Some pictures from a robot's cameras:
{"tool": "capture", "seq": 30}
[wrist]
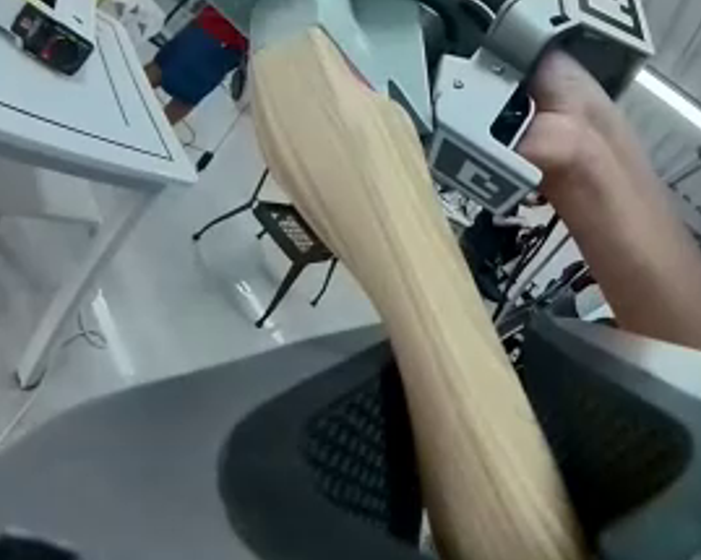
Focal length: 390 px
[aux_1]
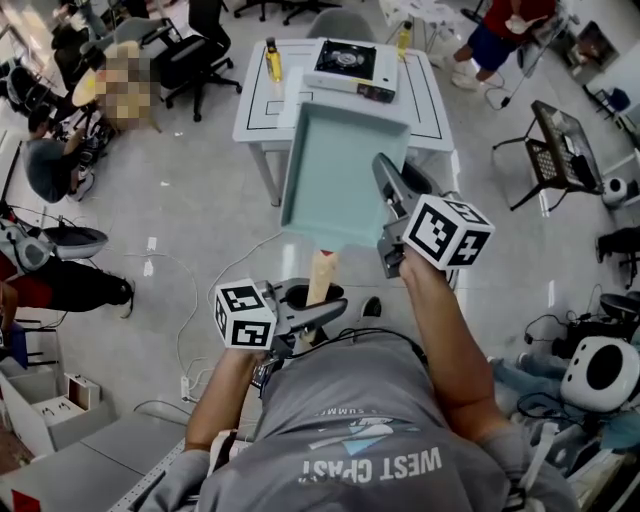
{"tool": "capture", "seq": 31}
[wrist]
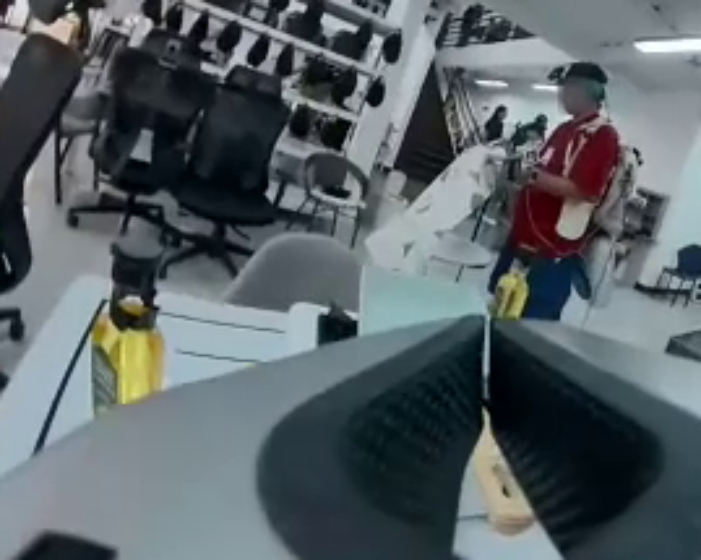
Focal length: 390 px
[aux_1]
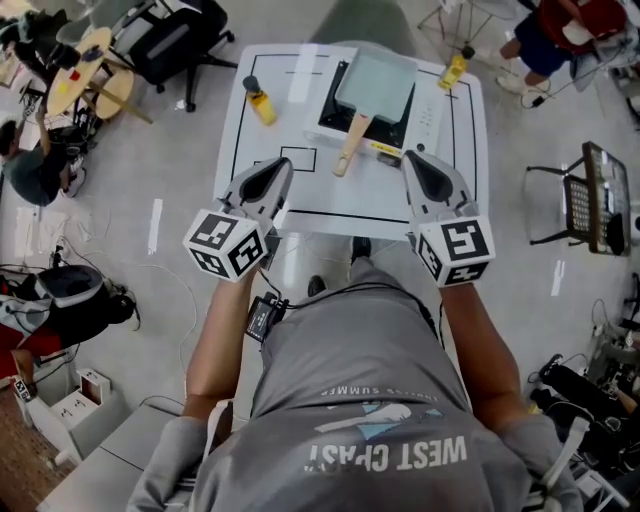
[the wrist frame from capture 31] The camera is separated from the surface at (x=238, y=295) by 93 centimetres.
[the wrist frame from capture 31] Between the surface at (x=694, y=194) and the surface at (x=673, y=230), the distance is 53 centimetres.
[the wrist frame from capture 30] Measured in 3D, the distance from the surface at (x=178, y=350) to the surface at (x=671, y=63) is 351 centimetres.
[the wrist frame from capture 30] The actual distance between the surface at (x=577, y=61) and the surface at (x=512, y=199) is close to 9 centimetres.
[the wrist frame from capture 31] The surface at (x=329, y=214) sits 361 centimetres from the camera.
